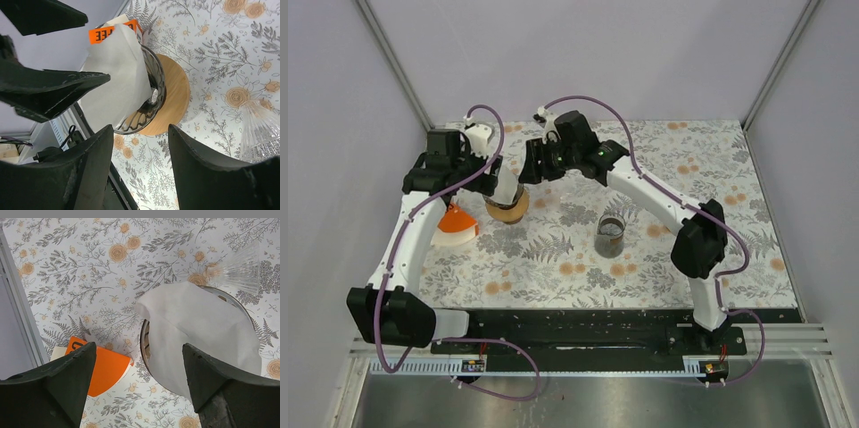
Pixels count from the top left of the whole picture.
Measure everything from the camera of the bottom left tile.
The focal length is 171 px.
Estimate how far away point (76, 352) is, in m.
0.114
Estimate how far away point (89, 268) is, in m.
0.385
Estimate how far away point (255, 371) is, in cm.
13.4
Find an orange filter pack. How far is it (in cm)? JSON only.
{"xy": [100, 368], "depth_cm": 32.7}
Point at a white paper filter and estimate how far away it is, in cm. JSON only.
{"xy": [196, 327], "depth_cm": 13.4}
